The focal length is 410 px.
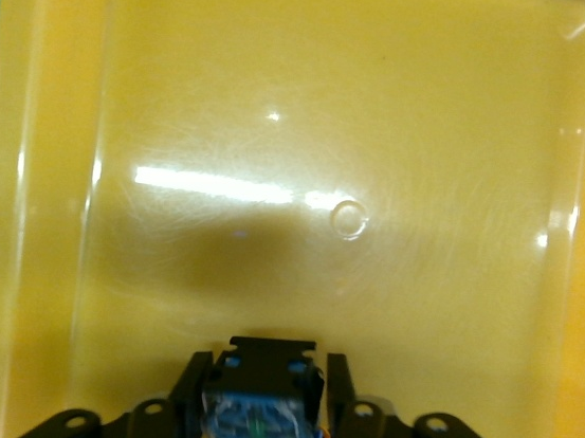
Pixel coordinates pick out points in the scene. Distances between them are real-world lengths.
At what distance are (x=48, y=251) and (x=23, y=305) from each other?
0.066 ft

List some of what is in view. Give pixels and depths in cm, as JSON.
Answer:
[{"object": "button", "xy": [349, 220], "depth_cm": 17.7}]

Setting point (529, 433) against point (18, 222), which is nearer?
point (18, 222)

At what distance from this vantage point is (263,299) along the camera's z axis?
17.3 centimetres

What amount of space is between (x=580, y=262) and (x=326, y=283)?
4.70 inches

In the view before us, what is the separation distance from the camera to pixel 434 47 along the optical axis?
18.2cm

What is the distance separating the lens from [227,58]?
17.2 cm

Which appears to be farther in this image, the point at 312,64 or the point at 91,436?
the point at 312,64

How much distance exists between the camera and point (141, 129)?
168 mm

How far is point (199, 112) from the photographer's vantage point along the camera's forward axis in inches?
6.73

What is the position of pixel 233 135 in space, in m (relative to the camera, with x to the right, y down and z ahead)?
(-0.025, -0.035, 0.172)

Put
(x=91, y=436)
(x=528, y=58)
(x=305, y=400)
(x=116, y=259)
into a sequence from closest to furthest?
1. (x=91, y=436)
2. (x=305, y=400)
3. (x=116, y=259)
4. (x=528, y=58)

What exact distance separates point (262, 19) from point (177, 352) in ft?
0.473

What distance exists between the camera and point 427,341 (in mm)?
182

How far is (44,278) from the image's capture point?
14.9cm

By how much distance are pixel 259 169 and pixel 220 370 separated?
8.1cm

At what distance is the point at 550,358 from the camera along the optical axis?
18.8 centimetres

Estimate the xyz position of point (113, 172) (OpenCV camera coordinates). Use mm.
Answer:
(-72, -19, 167)
